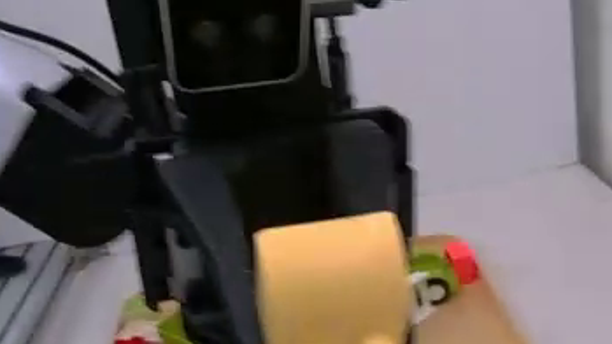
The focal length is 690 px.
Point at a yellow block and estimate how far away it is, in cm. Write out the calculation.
Position in the image: (334, 276)
Opposite edges: (264, 326), (410, 307)
Size in pixels = sqrt((410 - 264)^2 + (326 - 307)^2) = 147 px
Real size ≈ 3.2 cm
Depth = focal length * real size / size in pixels = 690 * 3.2 / 147 = 15.0 cm
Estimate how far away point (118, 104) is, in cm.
31.7
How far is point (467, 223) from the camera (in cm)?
80.7
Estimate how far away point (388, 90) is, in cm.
85.1
